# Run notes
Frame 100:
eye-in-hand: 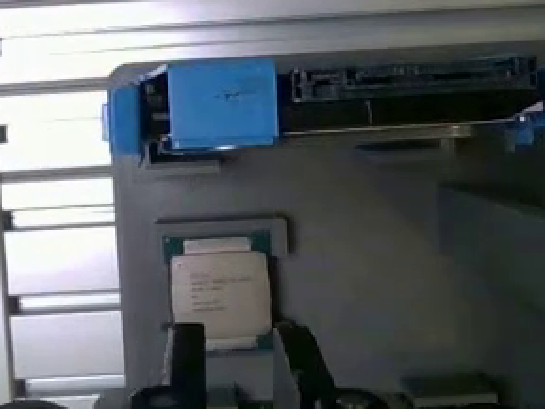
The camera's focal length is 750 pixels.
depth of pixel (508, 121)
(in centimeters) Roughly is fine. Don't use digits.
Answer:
nineteen centimetres
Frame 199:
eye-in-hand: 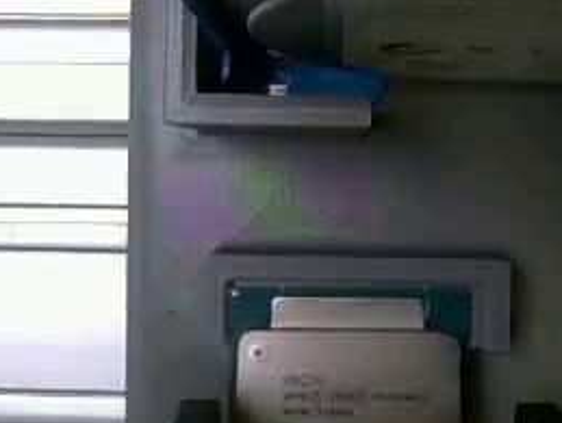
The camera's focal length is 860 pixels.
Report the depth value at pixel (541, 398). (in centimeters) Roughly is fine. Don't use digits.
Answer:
seventeen centimetres
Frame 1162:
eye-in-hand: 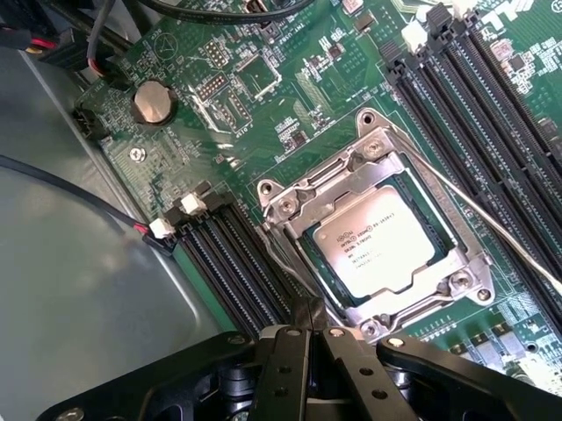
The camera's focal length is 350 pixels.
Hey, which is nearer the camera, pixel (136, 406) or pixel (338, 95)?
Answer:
pixel (136, 406)
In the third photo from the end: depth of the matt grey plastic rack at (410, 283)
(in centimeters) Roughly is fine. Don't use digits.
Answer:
thirty-five centimetres
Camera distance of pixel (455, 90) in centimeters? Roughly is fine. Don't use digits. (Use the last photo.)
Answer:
fourteen centimetres
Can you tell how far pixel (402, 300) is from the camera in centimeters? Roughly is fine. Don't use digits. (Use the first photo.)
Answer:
thirty-five centimetres
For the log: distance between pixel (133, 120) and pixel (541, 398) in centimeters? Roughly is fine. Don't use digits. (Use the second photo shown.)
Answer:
ten centimetres
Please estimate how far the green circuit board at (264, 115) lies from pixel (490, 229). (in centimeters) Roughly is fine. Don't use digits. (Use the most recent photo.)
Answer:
eleven centimetres
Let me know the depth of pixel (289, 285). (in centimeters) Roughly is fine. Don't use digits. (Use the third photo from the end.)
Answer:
thirty-four centimetres
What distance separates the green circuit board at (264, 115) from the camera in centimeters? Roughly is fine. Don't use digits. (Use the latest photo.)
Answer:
sixteen centimetres
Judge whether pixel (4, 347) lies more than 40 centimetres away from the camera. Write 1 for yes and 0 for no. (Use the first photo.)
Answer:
0
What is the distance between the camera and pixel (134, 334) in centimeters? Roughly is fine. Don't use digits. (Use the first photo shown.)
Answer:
thirty-four centimetres
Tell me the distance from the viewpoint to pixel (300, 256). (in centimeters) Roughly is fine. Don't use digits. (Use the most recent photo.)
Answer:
sixteen centimetres
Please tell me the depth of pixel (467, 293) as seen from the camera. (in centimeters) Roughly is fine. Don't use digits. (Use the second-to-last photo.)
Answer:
sixteen centimetres
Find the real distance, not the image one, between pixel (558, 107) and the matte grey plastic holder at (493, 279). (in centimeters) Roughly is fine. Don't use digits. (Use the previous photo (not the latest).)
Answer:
four centimetres
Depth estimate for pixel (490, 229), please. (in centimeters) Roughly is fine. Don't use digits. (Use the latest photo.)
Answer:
fifteen centimetres
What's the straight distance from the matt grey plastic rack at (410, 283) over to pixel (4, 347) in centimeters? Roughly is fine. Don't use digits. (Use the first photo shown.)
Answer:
nineteen centimetres
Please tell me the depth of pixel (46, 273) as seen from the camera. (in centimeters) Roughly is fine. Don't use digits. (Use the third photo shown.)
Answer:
twelve centimetres
